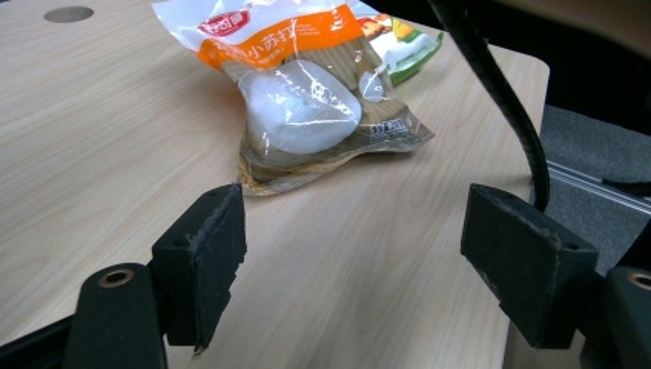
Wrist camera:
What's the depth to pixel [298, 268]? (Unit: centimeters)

Maybe 19.2 centimeters.

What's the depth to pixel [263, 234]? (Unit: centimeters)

Maybe 20.5 centimeters.

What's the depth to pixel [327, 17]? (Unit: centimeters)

Maybe 27.8 centimeters.

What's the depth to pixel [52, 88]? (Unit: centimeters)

Maybe 28.8 centimeters.

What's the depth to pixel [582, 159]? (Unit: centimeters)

Maybe 126.3 centimeters.

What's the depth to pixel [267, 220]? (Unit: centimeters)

Maybe 21.2 centimeters.

